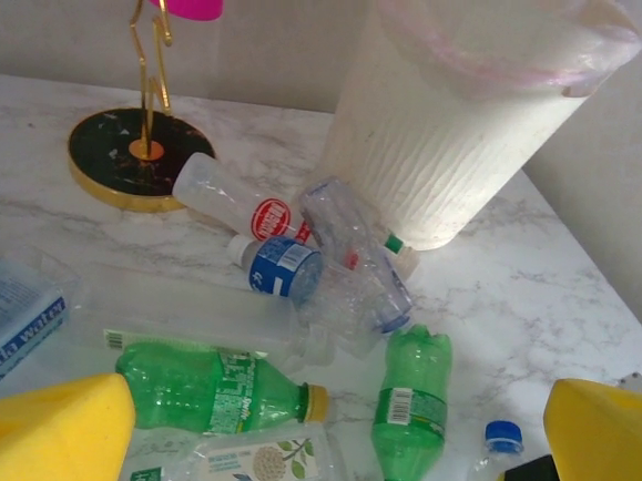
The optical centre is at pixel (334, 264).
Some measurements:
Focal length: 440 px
(1) In cm, how far is the green bottle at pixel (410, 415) from the fingertips along x, y and z, given camera axes x right, y down, z forward? Positive values mean it lies in that axis's positive direction from the fingertips.
Solution: 6.1, 9.4, 25.9
